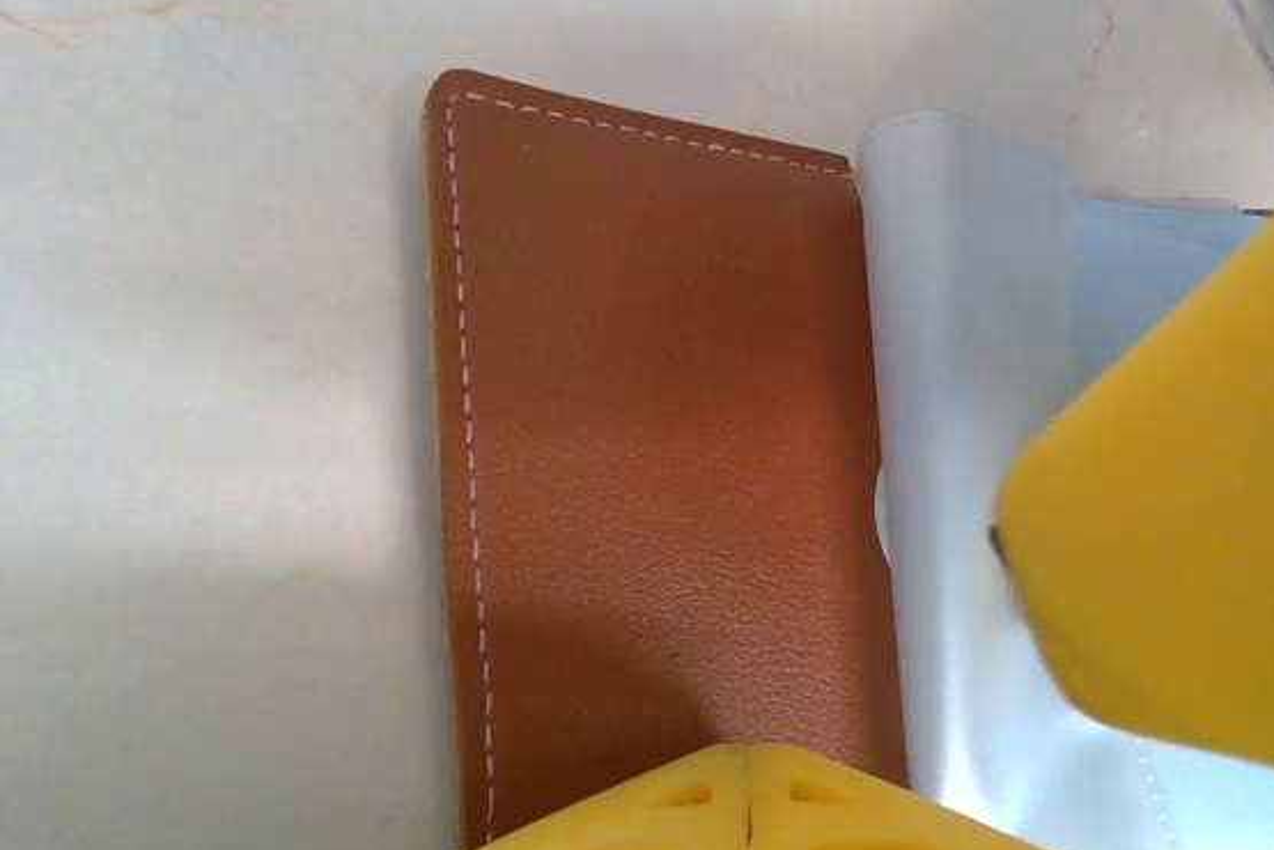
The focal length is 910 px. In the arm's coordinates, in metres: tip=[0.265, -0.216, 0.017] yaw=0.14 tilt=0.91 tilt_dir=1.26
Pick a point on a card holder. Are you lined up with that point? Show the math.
Card holder: at (666, 481)
Going straight down, the gripper lands at: (714, 791)
Offset right in the picture ≈ -0.008 m
Offset up in the picture ≈ 0.034 m
Picture right, in the arm's axes = (cos(yaw), sin(yaw)) = (cos(0.14), sin(0.14)) = (0.990, 0.140)
Picture up, in the arm's axes = (-sin(yaw), cos(yaw)) = (-0.140, 0.990)
Move = offset right · picture right + offset up · picture up = -0.008 · (0.990, 0.140) + 0.034 · (-0.140, 0.990) = (-0.013, 0.033) m
Target = tip + move = (0.265, -0.216) + (-0.013, 0.033) = (0.252, -0.183) m
Length of the move = √((-0.013)² + 0.033²) = 0.035 m
Lined up (within 0.02 m)? 0.035 ≥ 0.02, so no
